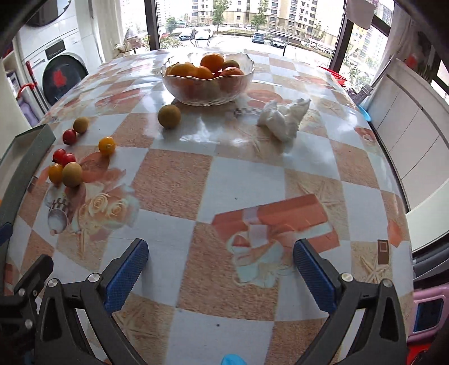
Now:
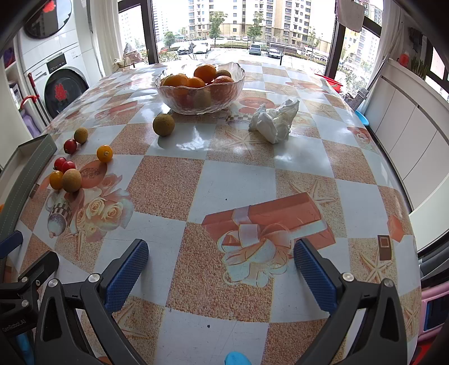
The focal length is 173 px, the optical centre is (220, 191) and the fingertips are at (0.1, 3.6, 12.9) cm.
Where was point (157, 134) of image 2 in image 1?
[162, 126]
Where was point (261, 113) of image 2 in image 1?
[272, 110]
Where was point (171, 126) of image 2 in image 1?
[178, 118]
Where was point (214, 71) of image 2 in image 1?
[222, 61]
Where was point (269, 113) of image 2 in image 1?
[279, 110]
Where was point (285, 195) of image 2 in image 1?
[293, 195]
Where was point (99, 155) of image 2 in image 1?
[100, 148]
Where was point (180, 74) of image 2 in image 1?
[186, 63]
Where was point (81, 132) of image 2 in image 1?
[81, 122]
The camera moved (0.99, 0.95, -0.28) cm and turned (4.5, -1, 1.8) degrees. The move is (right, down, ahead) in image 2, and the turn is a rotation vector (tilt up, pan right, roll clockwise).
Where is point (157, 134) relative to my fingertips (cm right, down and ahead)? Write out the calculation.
Match in image 1: (162, 126)
Lens distortion: small
With the camera's turn undone = (162, 126) rotated by (-4.5, 1, -1.8) degrees = (165, 143)
Parallax in y = 143 − 134 = 9 px, too small to triangulate
Depth ≈ 18.7 cm
Right of the camera ≈ -7.4 cm
Down from the camera ≈ -6.7 cm
From the fingertips = (right, down, depth) − fingertips = (-7.4, -6.7, 18.7) − (0.1, 3.6, 12.9) = (-7.5, -10.3, 5.8) cm
Between the fingers? no
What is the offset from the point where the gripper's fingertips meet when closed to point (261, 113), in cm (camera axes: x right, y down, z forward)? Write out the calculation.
Match in image 1: (272, 110)
Lens distortion: too large to triangulate
Depth ≈ 14.4 cm
Right of the camera ≈ 3.8 cm
Down from the camera ≈ -7.2 cm
From the fingertips = (right, down, depth) − fingertips = (3.8, -7.2, 14.4) − (0.1, 3.6, 12.9) = (3.7, -10.8, 1.5) cm
Between the fingers? no
